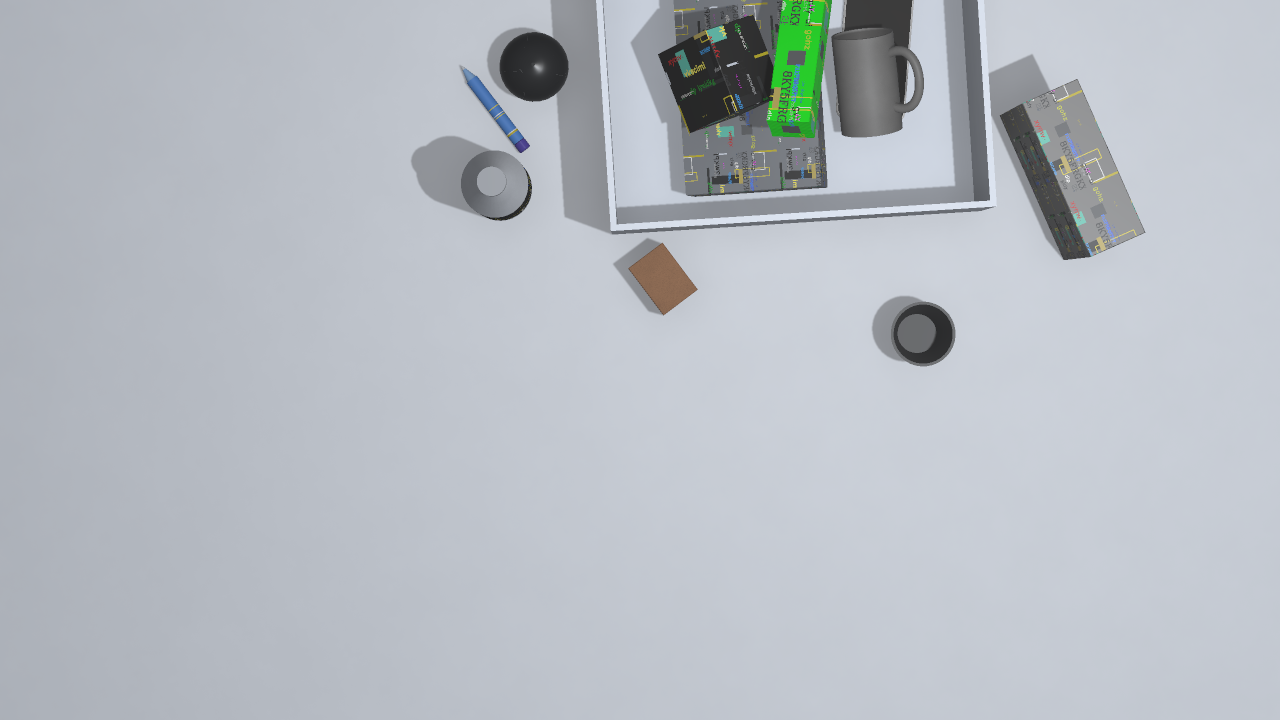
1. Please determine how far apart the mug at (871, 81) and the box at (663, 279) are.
0.30 m
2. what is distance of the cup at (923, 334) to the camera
3.74 m
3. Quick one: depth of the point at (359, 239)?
3.74 m
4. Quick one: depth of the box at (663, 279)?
3.68 m
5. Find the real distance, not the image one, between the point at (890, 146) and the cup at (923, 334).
0.21 m
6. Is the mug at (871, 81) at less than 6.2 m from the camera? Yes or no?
yes
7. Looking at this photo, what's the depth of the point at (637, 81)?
3.73 m
